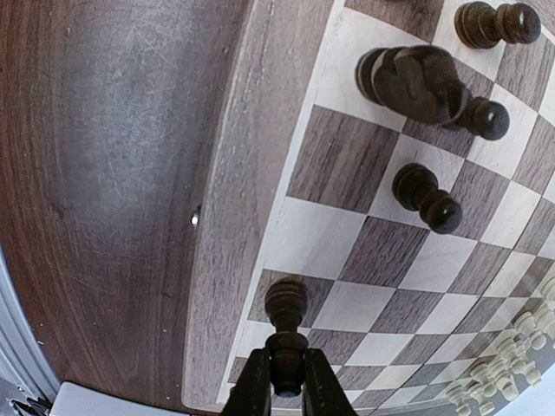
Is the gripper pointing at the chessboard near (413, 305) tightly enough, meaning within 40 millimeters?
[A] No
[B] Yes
[A] No
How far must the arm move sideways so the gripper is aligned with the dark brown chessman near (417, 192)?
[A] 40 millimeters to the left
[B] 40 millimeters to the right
[B] 40 millimeters to the right
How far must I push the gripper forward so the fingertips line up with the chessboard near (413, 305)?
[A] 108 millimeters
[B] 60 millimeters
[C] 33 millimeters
[C] 33 millimeters
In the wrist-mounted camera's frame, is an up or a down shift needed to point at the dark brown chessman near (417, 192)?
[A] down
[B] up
[B] up
